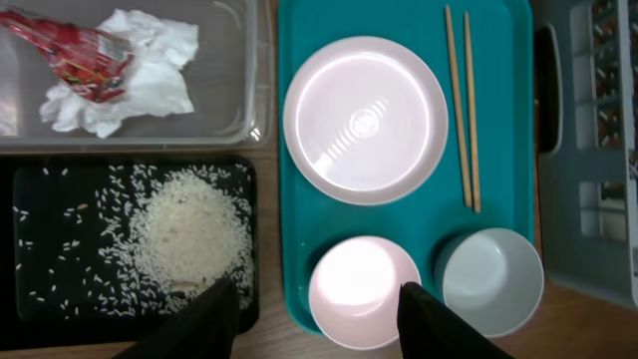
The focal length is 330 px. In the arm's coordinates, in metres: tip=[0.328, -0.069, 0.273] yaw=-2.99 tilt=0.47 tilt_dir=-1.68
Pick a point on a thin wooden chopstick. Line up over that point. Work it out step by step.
Thin wooden chopstick: pixel (449, 16)
Spot straight below the gripper: (288, 209)
Error right in the image ≈ 0.189 m
Error up in the image ≈ 0.229 m
Image right, in the arm's axes = (cos(yaw), sin(yaw)) = (cos(-2.99), sin(-2.99)) = (-0.989, -0.151)
Image up, in the arm's axes = (-sin(yaw), cos(yaw)) = (0.151, -0.989)
Move = error right * image right + error up * image up = 0.189 * (-0.989, -0.151) + 0.229 * (0.151, -0.989) = (-0.152, -0.255) m
Target = tip + move = (0.328, -0.069) + (-0.152, -0.255) = (0.176, -0.324) m
Distance to move = sqrt((-0.152)^2 + (-0.255)^2) = 0.297 m
Lined up to begin with (within 0.02 m)? 0.297 >= 0.02, so no
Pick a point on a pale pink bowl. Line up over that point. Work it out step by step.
Pale pink bowl: pixel (364, 268)
Spot straight below the gripper: (288, 209)
Error right in the image ≈ 0.089 m
Error up in the image ≈ -0.069 m
Image right, in the arm's axes = (cos(yaw), sin(yaw)) = (cos(-2.99), sin(-2.99)) = (-0.989, -0.151)
Image up, in the arm's axes = (-sin(yaw), cos(yaw)) = (0.151, -0.989)
Move = error right * image right + error up * image up = 0.089 * (-0.989, -0.151) + (-0.069) * (0.151, -0.989) = (-0.098, 0.055) m
Target = tip + move = (0.328, -0.069) + (-0.098, 0.055) = (0.230, -0.014) m
Distance to move = sqrt((-0.098)^2 + 0.055^2) = 0.112 m
Lined up to begin with (within 0.02 m)? 0.112 >= 0.02, so no
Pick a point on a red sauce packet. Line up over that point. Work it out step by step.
Red sauce packet: pixel (87, 55)
Spot straight below the gripper: (288, 209)
Error right in the image ≈ -0.192 m
Error up in the image ≈ 0.150 m
Image right, in the arm's axes = (cos(yaw), sin(yaw)) = (cos(-2.99), sin(-2.99)) = (-0.989, -0.151)
Image up, in the arm's axes = (-sin(yaw), cos(yaw)) = (0.151, -0.989)
Move = error right * image right + error up * image up = -0.192 * (-0.989, -0.151) + 0.150 * (0.151, -0.989) = (0.213, -0.119) m
Target = tip + move = (0.328, -0.069) + (0.213, -0.119) = (0.541, -0.188) m
Distance to move = sqrt(0.213^2 + (-0.119)^2) = 0.244 m
Lined up to begin with (within 0.02 m)? 0.244 >= 0.02, so no
